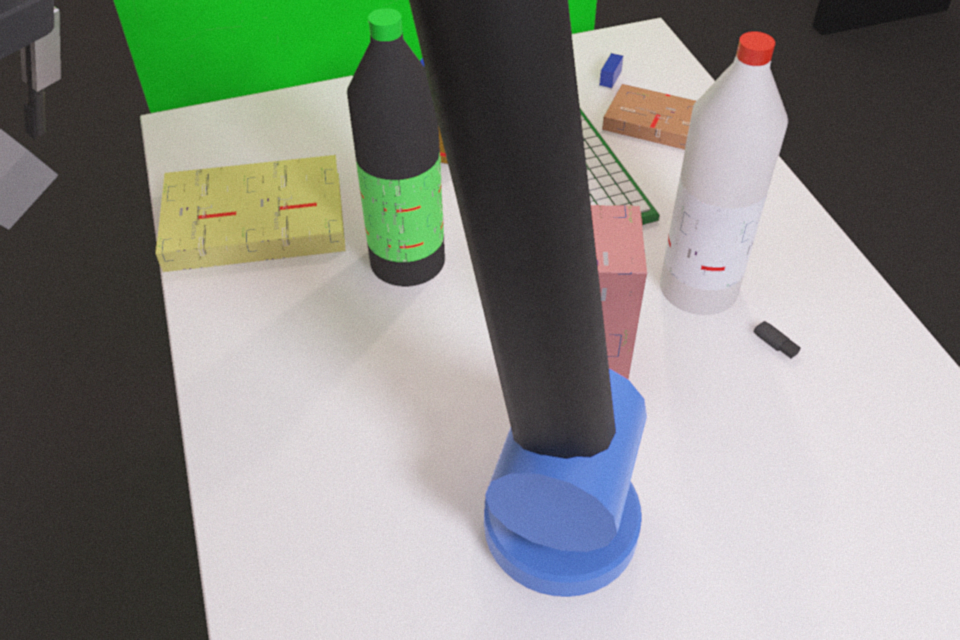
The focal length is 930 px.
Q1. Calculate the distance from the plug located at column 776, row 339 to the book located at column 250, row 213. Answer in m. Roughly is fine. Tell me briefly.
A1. Around 0.61 meters, point to point.

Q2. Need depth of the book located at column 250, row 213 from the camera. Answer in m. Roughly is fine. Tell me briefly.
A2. About 1.10 meters.

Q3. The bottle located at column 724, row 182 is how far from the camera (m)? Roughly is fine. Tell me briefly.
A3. Roughly 0.89 meters from the viewpoint.

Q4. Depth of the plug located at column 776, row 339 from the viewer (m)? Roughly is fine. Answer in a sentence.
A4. It's roughly 0.98 meters from the lens.

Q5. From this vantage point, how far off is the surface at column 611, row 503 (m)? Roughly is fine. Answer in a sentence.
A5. The depth is 0.70 meters.

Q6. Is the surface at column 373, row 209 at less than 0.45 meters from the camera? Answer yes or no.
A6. No

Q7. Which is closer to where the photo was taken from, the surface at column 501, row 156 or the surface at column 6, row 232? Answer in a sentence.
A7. The surface at column 501, row 156 is closer to the camera.

